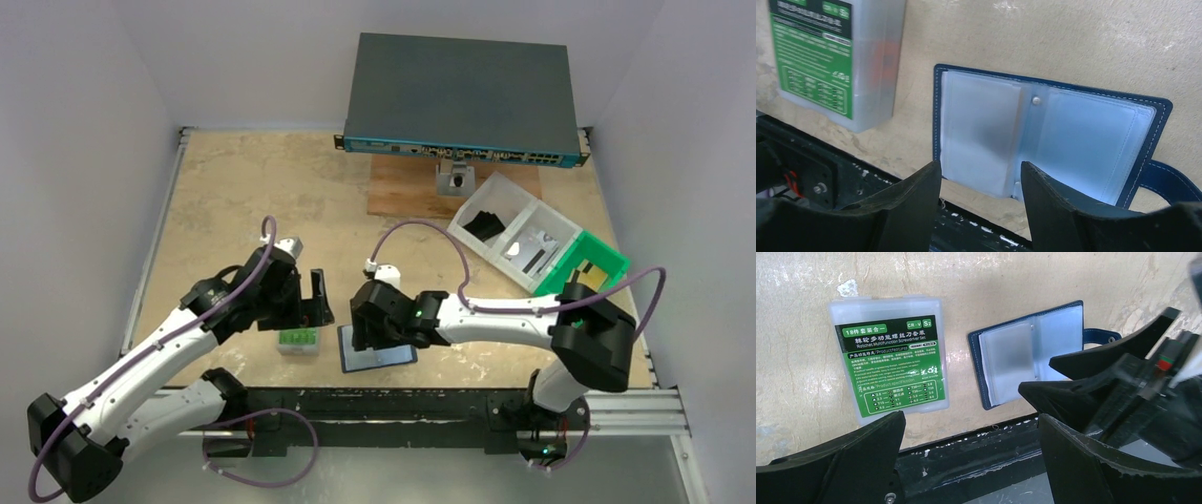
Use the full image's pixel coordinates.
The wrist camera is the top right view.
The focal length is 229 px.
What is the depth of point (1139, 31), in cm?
12.9
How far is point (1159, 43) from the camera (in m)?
0.128
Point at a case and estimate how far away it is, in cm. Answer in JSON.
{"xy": [813, 57], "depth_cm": 16.2}
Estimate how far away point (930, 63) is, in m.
0.180
